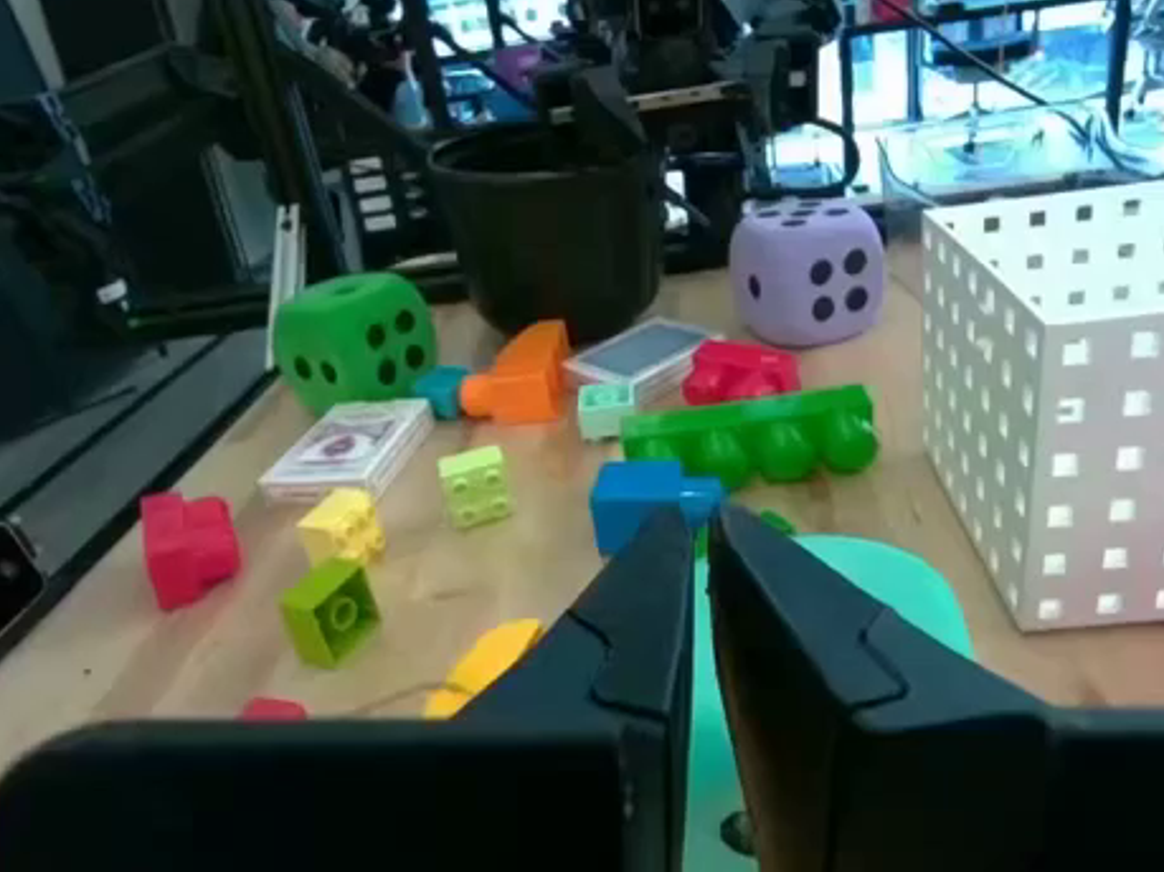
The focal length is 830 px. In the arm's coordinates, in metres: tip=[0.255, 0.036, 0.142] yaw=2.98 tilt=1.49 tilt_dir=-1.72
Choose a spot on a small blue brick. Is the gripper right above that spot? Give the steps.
Small blue brick: pixel (642, 482)
Where the gripper would land: below the picture
Offset right in the picture ≈ -0.030 m
Offset up in the picture ≈ 0.234 m
Picture right, in the arm's axes = (cos(yaw), sin(yaw)) = (cos(2.98), sin(2.98)) = (-0.987, 0.161)
Picture up, in the arm's axes = (-sin(yaw), cos(yaw)) = (-0.161, -0.987)
Move = offset right * picture right + offset up * picture up = -0.030 * (-0.987, 0.161) + 0.234 * (-0.161, -0.987) = (-0.008, -0.236) m
Goal = tip + move = (0.255, 0.036) + (-0.008, -0.236) = (0.247, -0.200) m
Length of the move = sqrt((-0.008)^2 + (-0.236)^2) = 0.236 m
Lined up (within 0.02 m)? 0.236 >= 0.02, so no
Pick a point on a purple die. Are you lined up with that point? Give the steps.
Purple die: pixel (805, 247)
Where the gripper would land: below the picture
Offset right in the picture ≈ 0.083 m
Offset up in the picture ≈ 0.429 m
Picture right, in the arm's axes = (cos(yaw), sin(yaw)) = (cos(2.98), sin(2.98)) = (-0.987, 0.161)
Picture up, in the arm's axes = (-sin(yaw), cos(yaw)) = (-0.161, -0.987)
Move = offset right * picture right + offset up * picture up = 0.083 * (-0.987, 0.161) + 0.429 * (-0.161, -0.987) = (-0.151, -0.410) m
Goal = tip + move = (0.255, 0.036) + (-0.151, -0.410) = (0.104, -0.374) m
Length of the move = sqrt((-0.151)^2 + (-0.410)^2) = 0.437 m
Lined up (within 0.02 m)? 0.437 >= 0.02, so no
